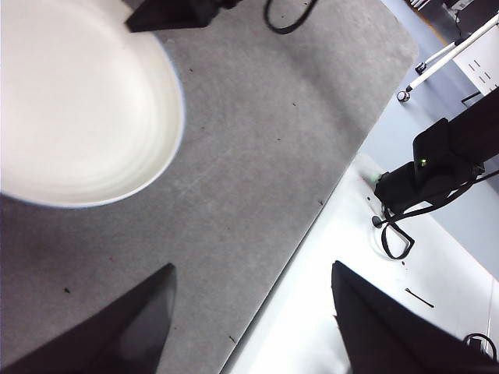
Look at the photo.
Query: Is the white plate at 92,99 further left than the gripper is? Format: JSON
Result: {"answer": true}
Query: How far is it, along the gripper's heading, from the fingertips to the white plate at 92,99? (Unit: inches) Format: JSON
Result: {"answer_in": 8.4}
